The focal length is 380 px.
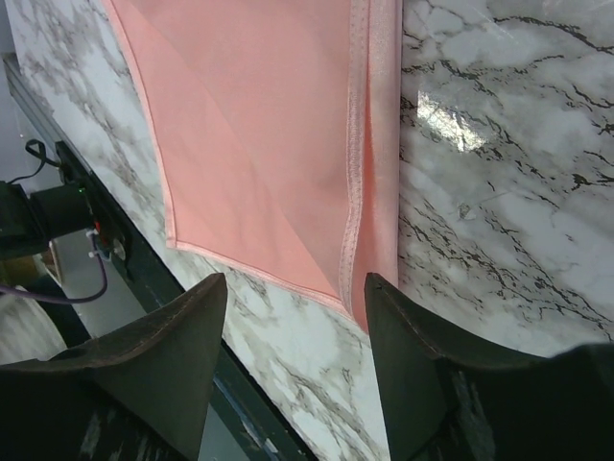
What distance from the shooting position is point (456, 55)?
0.465 ft

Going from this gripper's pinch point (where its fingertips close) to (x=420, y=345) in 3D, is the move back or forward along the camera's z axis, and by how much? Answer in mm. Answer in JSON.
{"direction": "back", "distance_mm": 71}

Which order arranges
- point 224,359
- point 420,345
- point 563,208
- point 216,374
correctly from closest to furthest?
point 420,345 < point 563,208 < point 224,359 < point 216,374

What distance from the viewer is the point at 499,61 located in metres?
0.133

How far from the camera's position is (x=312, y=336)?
0.271 metres

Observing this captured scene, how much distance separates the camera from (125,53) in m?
0.298

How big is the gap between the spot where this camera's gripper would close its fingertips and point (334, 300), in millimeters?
92

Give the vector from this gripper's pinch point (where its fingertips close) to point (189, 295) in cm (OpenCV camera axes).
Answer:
(-3.2, 0.0, -3.0)

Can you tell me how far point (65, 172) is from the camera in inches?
20.35

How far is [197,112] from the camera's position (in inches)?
10.50

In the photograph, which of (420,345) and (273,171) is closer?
(420,345)

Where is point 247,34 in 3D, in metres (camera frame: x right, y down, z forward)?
(-0.035, -0.109, 0.207)

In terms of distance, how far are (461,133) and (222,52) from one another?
153 mm

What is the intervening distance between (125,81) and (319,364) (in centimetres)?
29.4

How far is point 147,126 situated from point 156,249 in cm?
14.6

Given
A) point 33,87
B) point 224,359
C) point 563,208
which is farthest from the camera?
point 33,87

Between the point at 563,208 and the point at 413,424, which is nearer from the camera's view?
the point at 413,424

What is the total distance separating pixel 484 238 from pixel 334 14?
11.8 cm

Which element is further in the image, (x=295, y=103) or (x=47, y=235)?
(x=47, y=235)

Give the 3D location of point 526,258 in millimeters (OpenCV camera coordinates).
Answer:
(87, 11, 150)

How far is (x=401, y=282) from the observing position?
0.198m

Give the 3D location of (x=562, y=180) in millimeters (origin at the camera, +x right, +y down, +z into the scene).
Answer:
(90, -19, 132)

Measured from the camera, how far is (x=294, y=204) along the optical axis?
22.9 cm

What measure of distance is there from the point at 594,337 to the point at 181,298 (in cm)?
15.3

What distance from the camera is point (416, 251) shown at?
0.607 ft

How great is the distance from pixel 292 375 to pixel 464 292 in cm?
18.5

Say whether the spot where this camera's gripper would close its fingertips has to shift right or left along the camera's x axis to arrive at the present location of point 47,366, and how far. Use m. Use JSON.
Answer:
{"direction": "left", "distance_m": 0.036}
